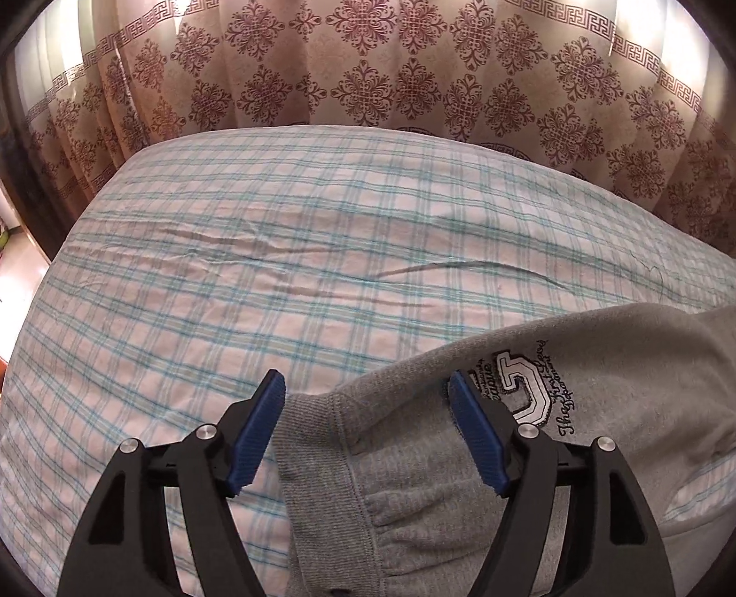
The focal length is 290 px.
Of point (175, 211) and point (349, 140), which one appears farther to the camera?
point (349, 140)

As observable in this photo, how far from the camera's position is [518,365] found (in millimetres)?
160

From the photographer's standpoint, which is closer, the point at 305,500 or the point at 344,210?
the point at 305,500

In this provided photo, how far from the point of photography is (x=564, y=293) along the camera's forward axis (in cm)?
22.3

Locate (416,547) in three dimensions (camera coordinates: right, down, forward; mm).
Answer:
(24, 122, 101)

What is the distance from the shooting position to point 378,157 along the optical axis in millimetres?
292

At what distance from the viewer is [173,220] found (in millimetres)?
234

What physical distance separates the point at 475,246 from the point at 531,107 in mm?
491

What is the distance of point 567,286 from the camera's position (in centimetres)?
22.8

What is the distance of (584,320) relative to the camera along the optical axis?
0.16 m

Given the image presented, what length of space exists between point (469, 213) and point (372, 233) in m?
0.09

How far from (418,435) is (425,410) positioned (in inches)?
0.59

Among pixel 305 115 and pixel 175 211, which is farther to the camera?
pixel 305 115

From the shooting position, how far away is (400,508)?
0.371 ft

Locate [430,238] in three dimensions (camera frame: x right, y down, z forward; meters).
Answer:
(0.053, -0.052, 0.240)

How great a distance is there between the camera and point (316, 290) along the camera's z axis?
0.701 ft

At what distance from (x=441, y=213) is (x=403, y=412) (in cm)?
17.7

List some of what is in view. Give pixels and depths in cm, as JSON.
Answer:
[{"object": "bed sheet", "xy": [227, 275], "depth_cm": 21.5}]
